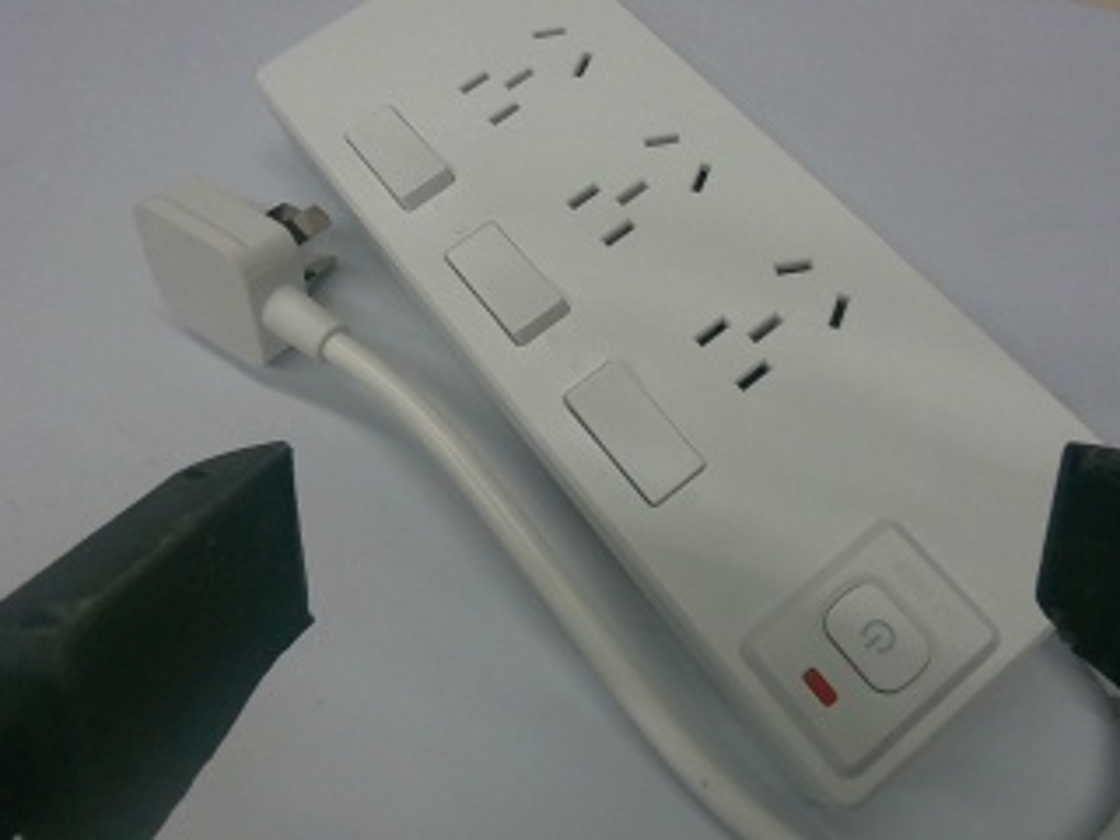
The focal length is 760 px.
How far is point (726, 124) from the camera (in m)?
0.18
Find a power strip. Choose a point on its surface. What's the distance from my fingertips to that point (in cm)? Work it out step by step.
Where the fingertips would meet: pixel (657, 463), depth: about 11.2 cm
Power strip: pixel (796, 439), depth: about 14.9 cm
Ahead = object depth - fingertip depth = 14.9 - 11.2 = 3.7 cm
Right of the fingertips: about 3.0 cm
Down from the fingertips: about -0.3 cm
Total distance = sqrt(ahead^2 + right^2 + down^2) = sqrt(3.7^2 + 3.0^2 + (-0.3)^2) = 4.8 cm
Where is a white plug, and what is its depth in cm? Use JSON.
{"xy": [225, 257], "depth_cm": 15.9}
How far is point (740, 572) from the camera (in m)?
0.14
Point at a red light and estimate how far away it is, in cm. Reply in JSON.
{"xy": [824, 691], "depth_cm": 13.1}
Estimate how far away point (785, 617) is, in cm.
13.7
